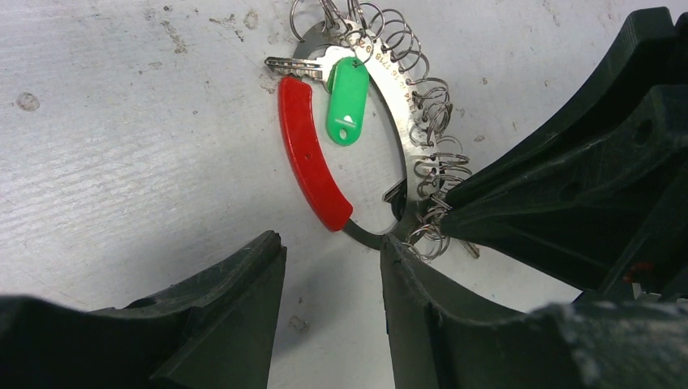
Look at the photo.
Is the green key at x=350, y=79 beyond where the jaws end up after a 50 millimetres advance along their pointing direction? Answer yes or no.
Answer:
yes
